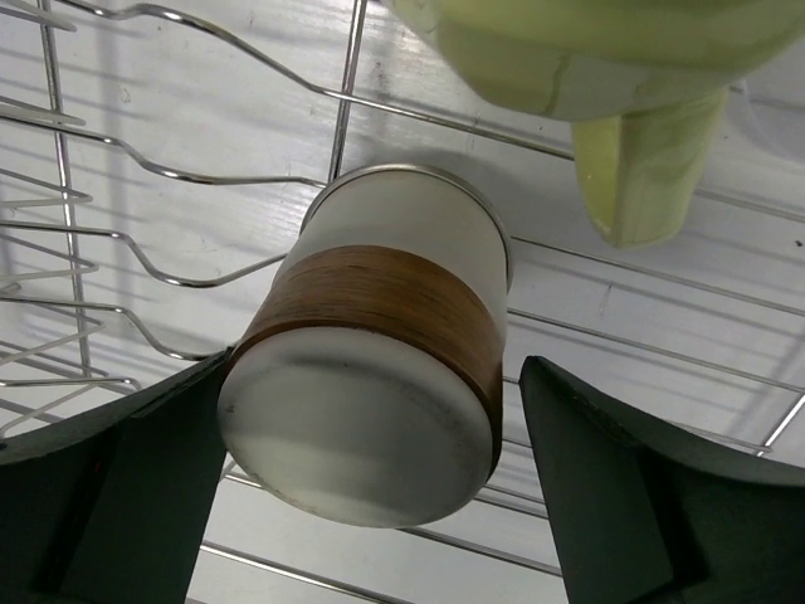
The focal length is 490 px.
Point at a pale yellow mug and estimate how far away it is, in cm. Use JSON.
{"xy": [591, 57], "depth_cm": 5.1}
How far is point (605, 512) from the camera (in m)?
0.090
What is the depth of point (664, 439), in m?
0.084
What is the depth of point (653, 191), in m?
0.087
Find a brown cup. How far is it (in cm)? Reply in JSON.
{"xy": [377, 341], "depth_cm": 9.5}
